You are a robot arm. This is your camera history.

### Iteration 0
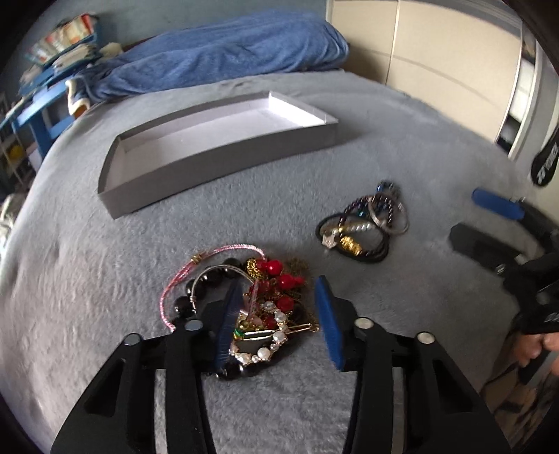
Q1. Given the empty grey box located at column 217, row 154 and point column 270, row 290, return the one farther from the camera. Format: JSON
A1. {"value": "empty grey box located at column 217, row 154"}

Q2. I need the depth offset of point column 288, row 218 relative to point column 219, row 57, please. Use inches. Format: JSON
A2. {"value_in": -19.8}

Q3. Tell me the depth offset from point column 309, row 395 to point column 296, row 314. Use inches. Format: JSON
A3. {"value_in": 1.3}

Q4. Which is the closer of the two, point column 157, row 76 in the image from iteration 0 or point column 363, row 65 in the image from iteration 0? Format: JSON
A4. {"value": "point column 157, row 76 in the image from iteration 0"}


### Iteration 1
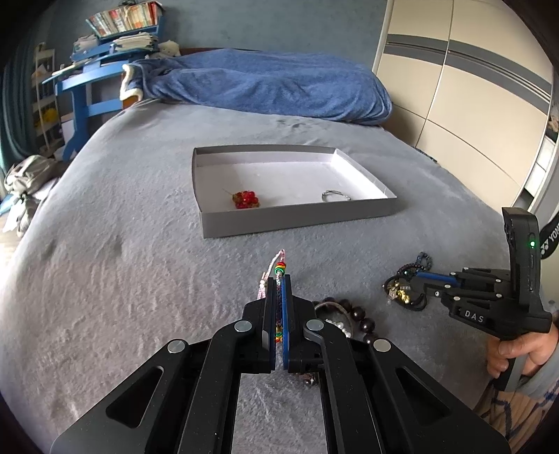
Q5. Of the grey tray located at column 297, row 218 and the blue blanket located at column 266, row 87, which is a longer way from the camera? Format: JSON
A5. {"value": "blue blanket"}


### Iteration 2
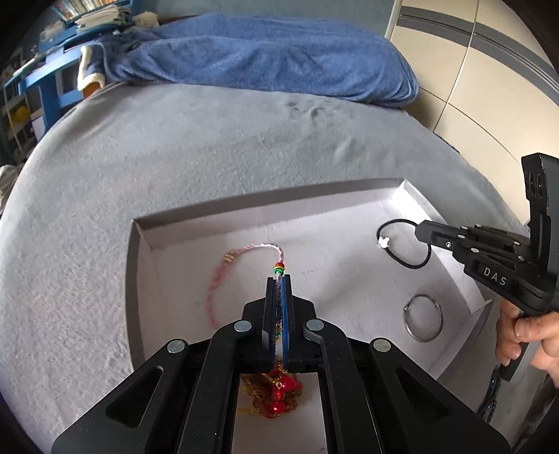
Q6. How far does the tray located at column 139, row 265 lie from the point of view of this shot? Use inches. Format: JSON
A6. {"value_in": 4.8}

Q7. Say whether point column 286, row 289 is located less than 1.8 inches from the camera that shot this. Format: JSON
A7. {"value": false}


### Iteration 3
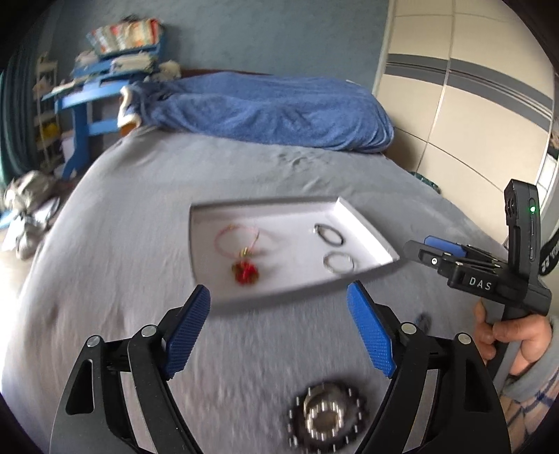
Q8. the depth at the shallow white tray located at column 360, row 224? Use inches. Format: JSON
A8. {"value_in": 15.0}

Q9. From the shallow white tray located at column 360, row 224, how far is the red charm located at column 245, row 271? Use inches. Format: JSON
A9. {"value_in": 9.2}


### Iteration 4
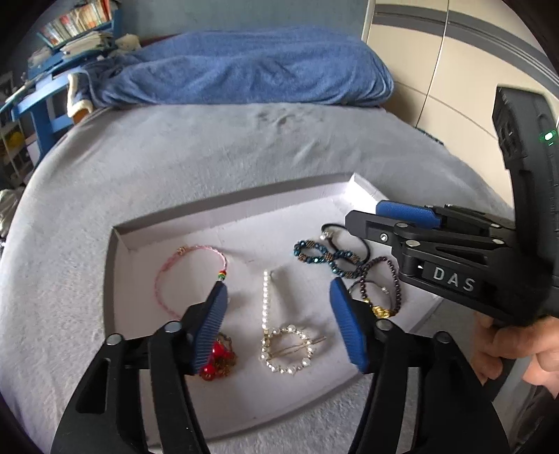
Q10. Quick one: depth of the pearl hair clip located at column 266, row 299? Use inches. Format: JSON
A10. {"value_in": 6.5}


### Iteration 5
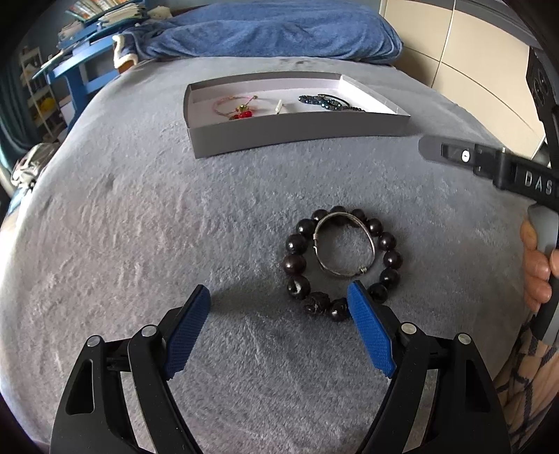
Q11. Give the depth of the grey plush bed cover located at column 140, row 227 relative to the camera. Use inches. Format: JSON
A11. {"value_in": 5.7}

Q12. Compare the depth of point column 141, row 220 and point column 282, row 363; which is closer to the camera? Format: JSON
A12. {"value": "point column 282, row 363"}

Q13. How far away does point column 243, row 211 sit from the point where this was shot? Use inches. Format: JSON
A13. {"value_in": 6.3}

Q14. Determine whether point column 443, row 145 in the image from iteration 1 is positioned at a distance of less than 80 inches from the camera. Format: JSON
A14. {"value": true}

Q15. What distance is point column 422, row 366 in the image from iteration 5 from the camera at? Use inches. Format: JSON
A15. {"value_in": 1.9}

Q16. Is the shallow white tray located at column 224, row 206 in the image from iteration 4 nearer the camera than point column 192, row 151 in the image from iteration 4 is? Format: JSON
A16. {"value": true}

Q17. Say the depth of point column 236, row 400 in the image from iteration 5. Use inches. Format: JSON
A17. {"value_in": 3.3}

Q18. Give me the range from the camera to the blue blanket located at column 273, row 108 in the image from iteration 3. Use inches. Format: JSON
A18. {"value_in": 34.6}

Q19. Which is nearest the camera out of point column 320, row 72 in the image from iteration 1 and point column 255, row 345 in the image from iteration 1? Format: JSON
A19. {"value": "point column 255, row 345 in the image from iteration 1"}

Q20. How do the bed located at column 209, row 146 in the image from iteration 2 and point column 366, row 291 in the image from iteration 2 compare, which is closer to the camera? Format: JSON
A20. {"value": "point column 366, row 291 in the image from iteration 2"}

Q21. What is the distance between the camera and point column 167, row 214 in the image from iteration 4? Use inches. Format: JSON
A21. {"value_in": 7.2}

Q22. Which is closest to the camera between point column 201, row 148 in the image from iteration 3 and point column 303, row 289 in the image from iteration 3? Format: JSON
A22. {"value": "point column 303, row 289 in the image from iteration 3"}

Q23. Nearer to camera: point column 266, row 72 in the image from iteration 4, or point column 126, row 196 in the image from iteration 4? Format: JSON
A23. {"value": "point column 126, row 196 in the image from iteration 4"}

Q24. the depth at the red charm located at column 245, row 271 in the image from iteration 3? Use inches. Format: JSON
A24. {"value_in": 10.3}

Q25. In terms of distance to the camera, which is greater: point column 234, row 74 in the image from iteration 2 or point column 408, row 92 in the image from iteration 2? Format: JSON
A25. {"value": "point column 408, row 92 in the image from iteration 2"}

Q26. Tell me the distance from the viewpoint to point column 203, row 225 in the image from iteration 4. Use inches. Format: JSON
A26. {"value_in": 8.3}

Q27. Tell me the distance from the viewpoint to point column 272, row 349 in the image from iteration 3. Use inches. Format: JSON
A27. {"value_in": 7.8}

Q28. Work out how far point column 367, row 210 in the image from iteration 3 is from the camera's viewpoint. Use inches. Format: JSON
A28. {"value_in": 19.5}

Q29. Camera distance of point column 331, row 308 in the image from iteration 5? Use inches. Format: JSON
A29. {"value_in": 4.4}

